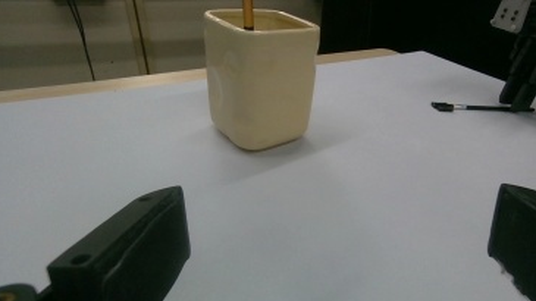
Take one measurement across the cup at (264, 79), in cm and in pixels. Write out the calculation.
Actual size: about 9.7 cm
Edges: (207, 79), (313, 79)
Apparent size = 313 - 207 = 106 px
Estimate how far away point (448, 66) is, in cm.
61.4
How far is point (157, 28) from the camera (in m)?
1.327
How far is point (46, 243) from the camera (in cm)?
20.1
